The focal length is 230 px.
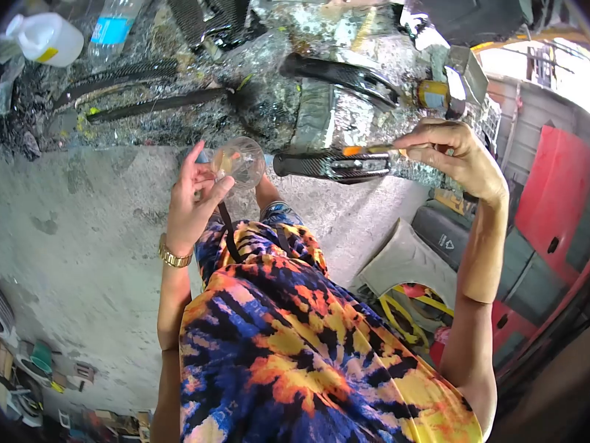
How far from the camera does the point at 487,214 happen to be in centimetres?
20.4

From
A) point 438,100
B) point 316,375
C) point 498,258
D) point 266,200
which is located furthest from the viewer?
point 266,200

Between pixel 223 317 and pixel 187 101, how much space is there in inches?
15.32

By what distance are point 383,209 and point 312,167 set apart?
1.712 m

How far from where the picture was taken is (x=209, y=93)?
0.377 m

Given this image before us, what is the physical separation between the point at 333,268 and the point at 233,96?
1.782 m

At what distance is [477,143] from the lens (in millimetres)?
170

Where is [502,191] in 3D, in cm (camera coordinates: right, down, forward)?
(23.4, -3.3, 17.2)

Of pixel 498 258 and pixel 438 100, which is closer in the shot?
pixel 498 258

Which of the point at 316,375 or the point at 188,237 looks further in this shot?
the point at 188,237

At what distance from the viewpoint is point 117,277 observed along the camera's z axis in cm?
104.3

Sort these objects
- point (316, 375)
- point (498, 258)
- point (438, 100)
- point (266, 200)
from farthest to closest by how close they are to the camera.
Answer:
point (266, 200) > point (438, 100) > point (498, 258) > point (316, 375)

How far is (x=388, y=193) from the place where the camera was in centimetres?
183.3

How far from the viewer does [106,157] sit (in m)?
0.804

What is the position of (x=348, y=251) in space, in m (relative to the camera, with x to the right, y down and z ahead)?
(0.472, 0.264, 1.940)

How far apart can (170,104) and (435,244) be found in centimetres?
226.7

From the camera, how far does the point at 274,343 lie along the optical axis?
9.14 inches

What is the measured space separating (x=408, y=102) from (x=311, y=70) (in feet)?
1.513

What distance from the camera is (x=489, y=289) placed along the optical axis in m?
0.237

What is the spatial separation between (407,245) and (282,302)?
6.311ft

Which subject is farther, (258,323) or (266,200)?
(266,200)

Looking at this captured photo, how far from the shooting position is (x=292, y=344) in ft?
0.756

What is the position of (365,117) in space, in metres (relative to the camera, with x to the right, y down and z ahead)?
(0.129, -0.189, 0.368)
